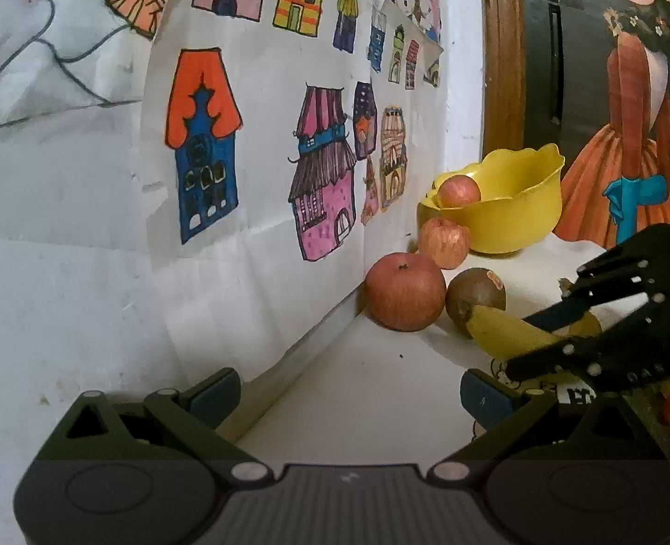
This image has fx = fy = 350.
distance from camera to the point at x=531, y=338? Answer in cm.

19.3

farther from camera: the point at x=287, y=224 or the point at x=173, y=383?

point at x=287, y=224

how far away is the point at x=550, y=315 from the camera in this shot
Answer in cm.

20.3

How far is the point at x=207, y=121 from where the picture was taken? Answer in cm.

12.7

Answer this for the image: the point at x=531, y=181 closer to the camera than the point at x=344, y=415?

no

